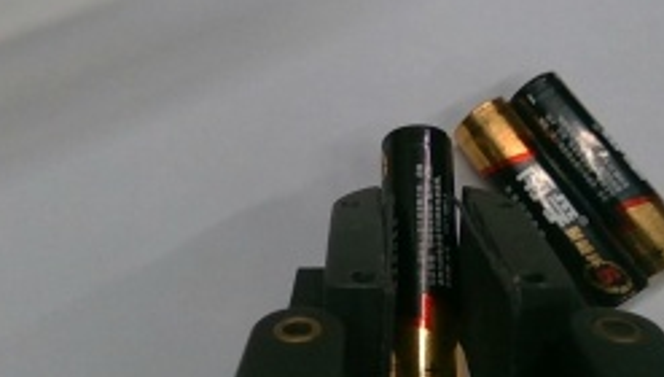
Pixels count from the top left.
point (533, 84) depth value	13.0 centimeters
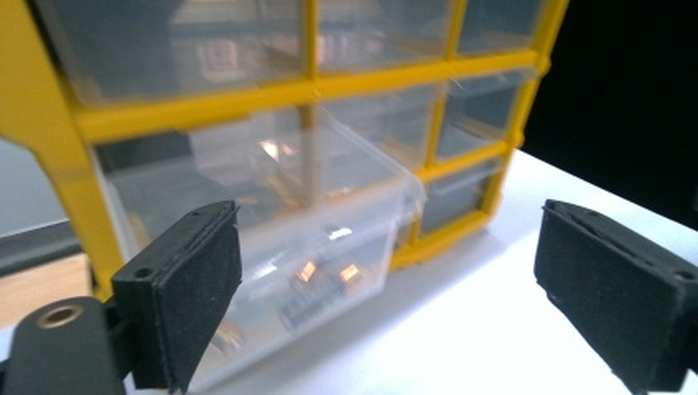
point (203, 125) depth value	19.1 centimeters
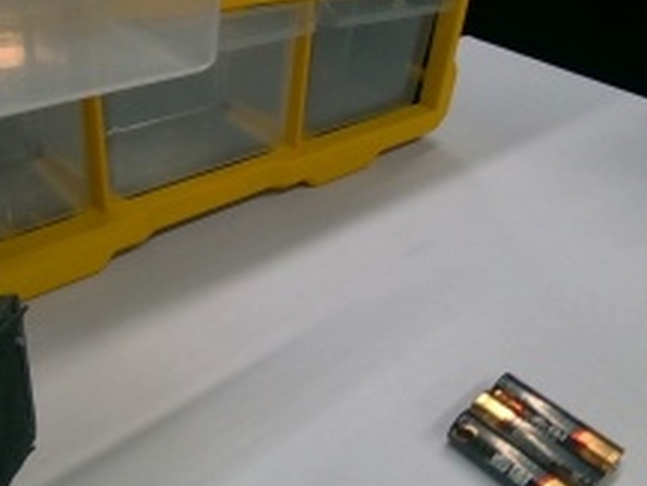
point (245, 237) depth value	33.4 centimeters
